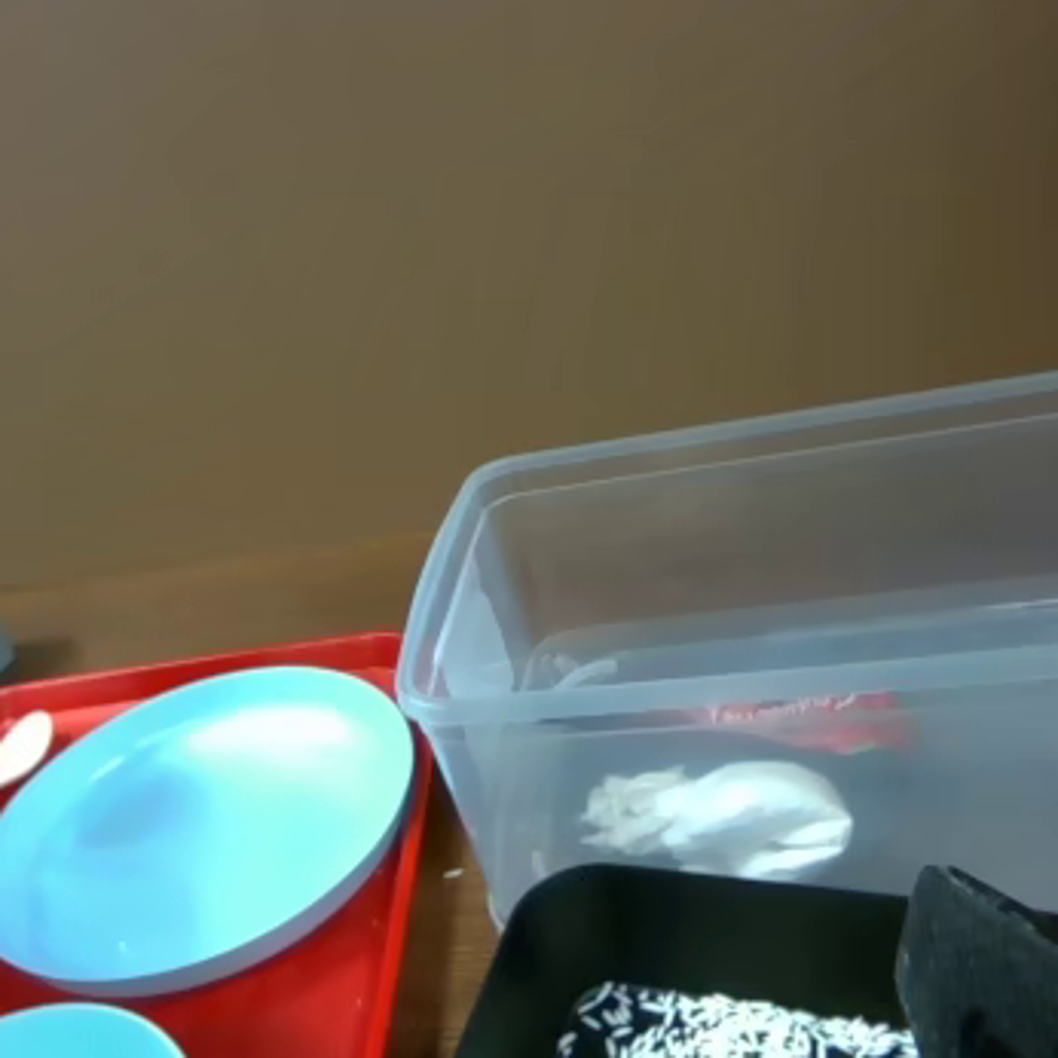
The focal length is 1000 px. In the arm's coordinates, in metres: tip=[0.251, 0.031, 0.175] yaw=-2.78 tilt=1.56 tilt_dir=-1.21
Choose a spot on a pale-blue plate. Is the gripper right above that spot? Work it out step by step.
Pale-blue plate: at (194, 836)
Spot straight below the gripper: below the picture
Gap right in the picture: about -0.142 m
Gap up in the picture: about 0.249 m
Picture right, in the arm's axes = (cos(yaw), sin(yaw)) = (cos(-2.78), sin(-2.78)) = (-0.935, -0.354)
Picture up, in the arm's axes = (-sin(yaw), cos(yaw)) = (0.354, -0.935)
Move = gap right * picture right + gap up * picture up = -0.142 * (-0.935, -0.354) + 0.249 * (0.354, -0.935) = (0.221, -0.183) m
New position = tip + move = (0.251, 0.031) + (0.221, -0.183) = (0.472, -0.152) m
Distance to move = sqrt(0.221^2 + (-0.183)^2) = 0.287 m
Lined up (within 0.02 m)? 0.287 >= 0.02, so no
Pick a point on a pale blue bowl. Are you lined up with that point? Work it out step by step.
Pale blue bowl: at (71, 1053)
Spot straight below the gripper: below the picture
Gap right in the picture: about -0.138 m
Gap up in the picture: about 0.121 m
Picture right, in the arm's axes = (cos(yaw), sin(yaw)) = (cos(-2.78), sin(-2.78)) = (-0.935, -0.354)
Picture up, in the arm's axes = (-sin(yaw), cos(yaw)) = (0.354, -0.935)
Move = gap right * picture right + gap up * picture up = -0.138 * (-0.935, -0.354) + 0.121 * (0.354, -0.935) = (0.172, -0.064) m
New position = tip + move = (0.251, 0.031) + (0.172, -0.064) = (0.423, -0.033) m
Distance to move = sqrt(0.172^2 + (-0.064)^2) = 0.184 m
Lined up (within 0.02 m)? 0.184 >= 0.02, so no
